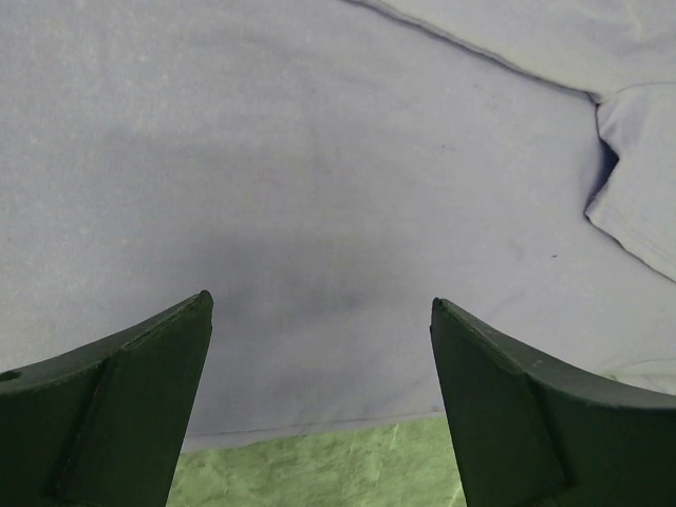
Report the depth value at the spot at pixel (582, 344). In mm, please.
327

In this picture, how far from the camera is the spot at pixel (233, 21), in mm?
207

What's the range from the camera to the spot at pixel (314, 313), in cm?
23.5

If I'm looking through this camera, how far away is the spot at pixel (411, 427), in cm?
26.8

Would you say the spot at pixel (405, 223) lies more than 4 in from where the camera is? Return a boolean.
True

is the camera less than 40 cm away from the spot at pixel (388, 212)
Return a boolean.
True

